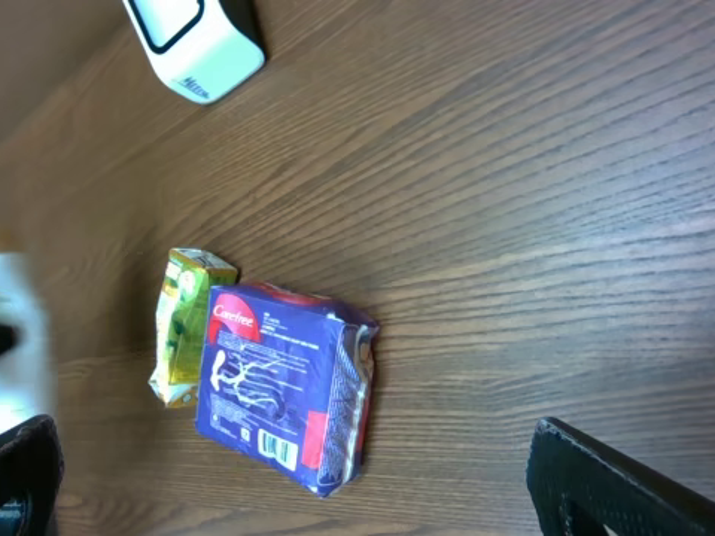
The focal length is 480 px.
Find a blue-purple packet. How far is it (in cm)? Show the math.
Pixel: (288, 356)
Opposite edges: (272, 465), (297, 295)
Size in pixels = √((297 − 272)² + (465 − 295)²) = 172 px
Physical size ≈ 11.6 cm
Distance from the camera = focal length × physical size / size in pixels = 480 × 11.6 / 172 = 32.4 cm
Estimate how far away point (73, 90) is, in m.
0.638
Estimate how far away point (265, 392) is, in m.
0.329
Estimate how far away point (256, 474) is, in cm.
41.1
